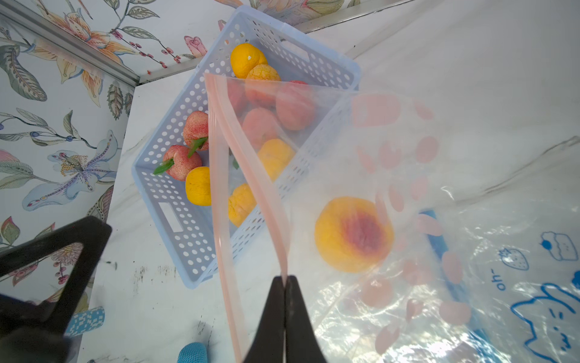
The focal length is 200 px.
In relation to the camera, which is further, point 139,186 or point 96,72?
point 96,72

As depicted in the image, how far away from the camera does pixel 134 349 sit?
397mm

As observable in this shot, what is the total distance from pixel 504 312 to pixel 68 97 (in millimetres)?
861

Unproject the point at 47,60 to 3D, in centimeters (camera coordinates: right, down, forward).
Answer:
(-53.8, -24.0, 46.0)

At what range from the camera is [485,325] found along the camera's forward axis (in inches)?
8.04

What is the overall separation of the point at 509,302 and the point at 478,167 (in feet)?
0.429

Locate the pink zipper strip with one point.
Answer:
[248, 158]

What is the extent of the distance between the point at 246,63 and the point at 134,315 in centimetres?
51.1

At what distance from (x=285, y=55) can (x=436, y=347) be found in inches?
15.70

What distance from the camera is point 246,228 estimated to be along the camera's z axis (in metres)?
0.266

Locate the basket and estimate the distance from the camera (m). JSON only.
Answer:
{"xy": [194, 251], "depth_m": 0.317}

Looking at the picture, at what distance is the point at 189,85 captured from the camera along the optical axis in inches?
13.74

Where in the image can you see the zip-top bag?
(345, 132)

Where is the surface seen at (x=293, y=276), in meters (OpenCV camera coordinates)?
(0.005, 0.043, 0.091)

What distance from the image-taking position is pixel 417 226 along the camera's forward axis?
0.242m

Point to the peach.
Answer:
(352, 233)

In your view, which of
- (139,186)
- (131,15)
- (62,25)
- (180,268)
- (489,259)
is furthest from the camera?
(62,25)

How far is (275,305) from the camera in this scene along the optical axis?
0.075 metres

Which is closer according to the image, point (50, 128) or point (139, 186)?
point (139, 186)

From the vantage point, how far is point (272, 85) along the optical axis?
30.7 centimetres

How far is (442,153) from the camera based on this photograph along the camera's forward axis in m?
0.249
